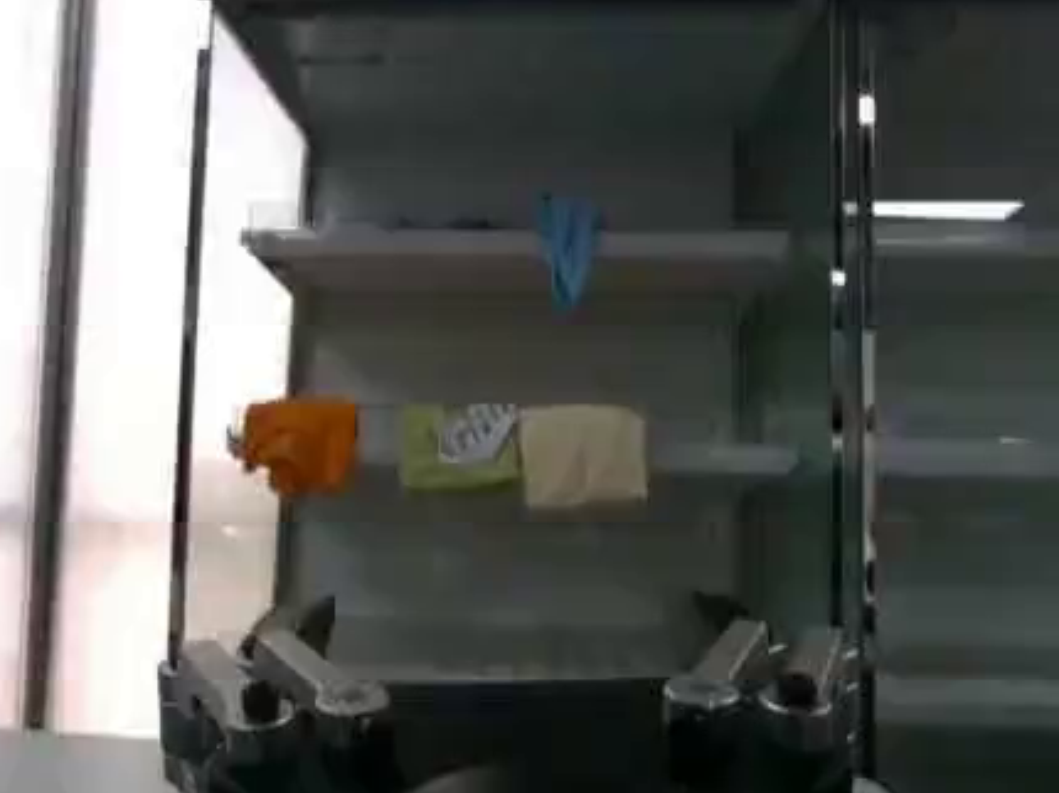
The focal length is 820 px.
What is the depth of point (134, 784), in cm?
64.6
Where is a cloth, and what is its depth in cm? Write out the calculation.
Position in the image: (584, 442)
Opposite edges: (523, 458), (644, 458)
Apparent size = 644 - 523 = 121 px
Real size ≈ 18.4 cm
Depth = focal length · real size / apparent size = 820 · 18.4 / 121 = 124.7 cm
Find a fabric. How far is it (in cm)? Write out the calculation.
Position in the image: (301, 432)
Opposite edges: (240, 449), (355, 449)
Apparent size = 355 - 240 = 115 px
Real size ≈ 18.7 cm
Depth = focal length · real size / apparent size = 820 · 18.7 / 115 = 133.3 cm
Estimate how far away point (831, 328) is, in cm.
113.4
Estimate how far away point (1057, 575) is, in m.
1.213
